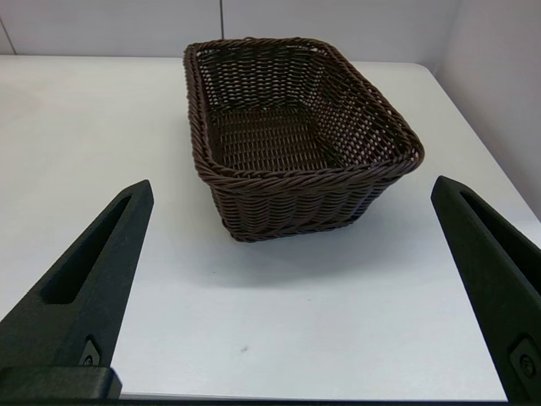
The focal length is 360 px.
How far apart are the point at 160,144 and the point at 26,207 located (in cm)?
18.3

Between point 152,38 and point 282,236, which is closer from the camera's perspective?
point 282,236

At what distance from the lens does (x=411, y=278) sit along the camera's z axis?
0.35 metres

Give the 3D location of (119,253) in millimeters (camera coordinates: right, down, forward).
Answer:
(-40, 14, 96)

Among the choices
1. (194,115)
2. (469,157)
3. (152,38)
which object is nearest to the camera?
(194,115)

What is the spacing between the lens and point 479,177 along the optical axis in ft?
1.58

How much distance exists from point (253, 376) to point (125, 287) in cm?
20.8

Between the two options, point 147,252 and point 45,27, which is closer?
point 147,252

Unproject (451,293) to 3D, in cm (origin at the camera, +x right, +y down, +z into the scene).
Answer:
(16.8, 8.4, 34.1)

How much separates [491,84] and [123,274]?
0.66 metres

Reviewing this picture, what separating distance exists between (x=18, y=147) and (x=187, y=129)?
0.23 m

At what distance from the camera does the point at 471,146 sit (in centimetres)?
53.7

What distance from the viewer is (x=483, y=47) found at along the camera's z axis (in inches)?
24.09

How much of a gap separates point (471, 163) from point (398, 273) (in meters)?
0.24

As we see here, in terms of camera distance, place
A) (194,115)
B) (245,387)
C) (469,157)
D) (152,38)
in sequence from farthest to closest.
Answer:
(152,38), (469,157), (194,115), (245,387)

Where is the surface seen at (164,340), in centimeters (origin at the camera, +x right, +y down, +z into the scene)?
(-8.6, 11.3, 29.3)

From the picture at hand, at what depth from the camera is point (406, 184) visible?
463mm

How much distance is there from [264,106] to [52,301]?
523 millimetres

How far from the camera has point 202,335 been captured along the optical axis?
0.978ft

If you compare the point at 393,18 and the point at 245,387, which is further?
the point at 393,18

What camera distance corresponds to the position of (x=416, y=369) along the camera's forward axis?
286mm

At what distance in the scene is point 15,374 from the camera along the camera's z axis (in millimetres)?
62

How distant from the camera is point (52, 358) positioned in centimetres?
6.5
